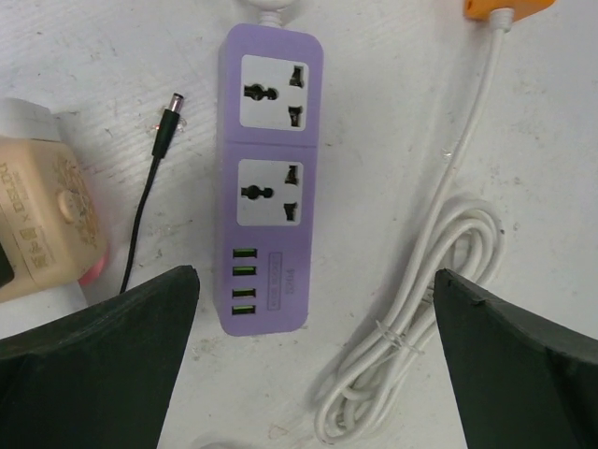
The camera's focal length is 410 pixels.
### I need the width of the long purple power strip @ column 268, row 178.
about 48 millimeters

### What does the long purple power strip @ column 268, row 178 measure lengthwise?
about 157 millimeters

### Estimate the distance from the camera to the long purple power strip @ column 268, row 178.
about 207 millimeters

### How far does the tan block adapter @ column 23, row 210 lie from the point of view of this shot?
about 144 millimeters

